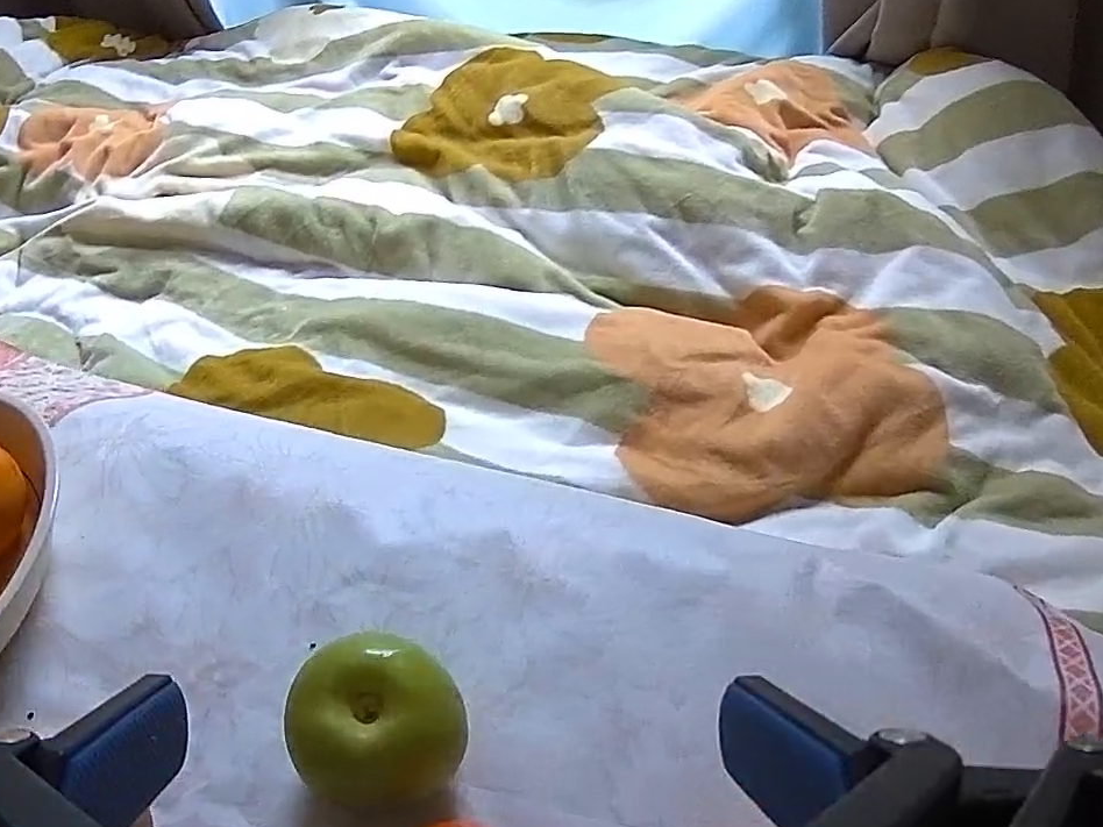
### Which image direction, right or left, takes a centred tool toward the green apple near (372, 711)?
Left.

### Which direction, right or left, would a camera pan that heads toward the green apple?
Left.

